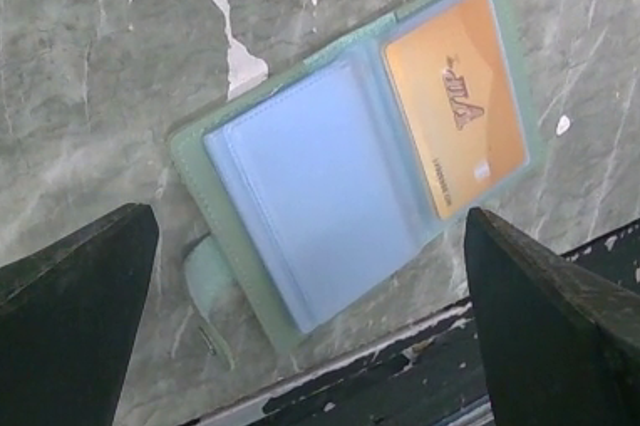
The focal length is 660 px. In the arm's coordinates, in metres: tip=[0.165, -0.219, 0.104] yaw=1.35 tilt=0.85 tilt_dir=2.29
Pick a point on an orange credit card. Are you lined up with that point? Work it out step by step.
Orange credit card: at (444, 66)
Going straight down, the gripper lands at: (191, 148)
Gap right in the picture ≈ 0.107 m
Gap up in the picture ≈ 0.023 m
Picture right, in the arm's axes = (cos(yaw), sin(yaw)) = (cos(1.35), sin(1.35)) = (0.219, 0.976)
Picture up, in the arm's axes = (-sin(yaw), cos(yaw)) = (-0.976, 0.219)
Move = gap right × picture right + gap up × picture up = 0.107 × (0.219, 0.976) + 0.023 × (-0.976, 0.219) = (0.001, 0.109) m
New position = tip + move = (0.165, -0.219) + (0.001, 0.109) = (0.166, -0.110) m
Length of the move = √(0.001² + 0.109²) = 0.109 m
Lined up (within 0.02 m)? 0.109 ≥ 0.02, so no
